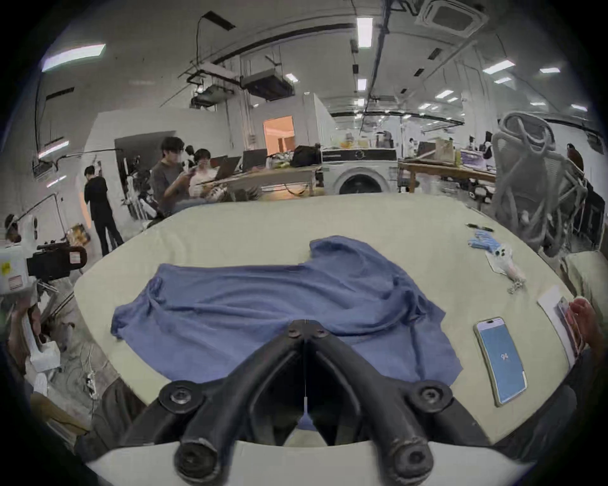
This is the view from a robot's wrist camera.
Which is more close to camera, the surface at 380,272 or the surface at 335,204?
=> surface at 380,272
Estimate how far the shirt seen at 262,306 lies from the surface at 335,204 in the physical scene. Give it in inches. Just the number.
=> 26.6
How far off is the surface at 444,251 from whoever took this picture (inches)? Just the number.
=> 15.1
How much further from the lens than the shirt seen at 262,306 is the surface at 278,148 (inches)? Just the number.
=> 222.7
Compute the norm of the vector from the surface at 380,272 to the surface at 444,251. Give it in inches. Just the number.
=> 8.9
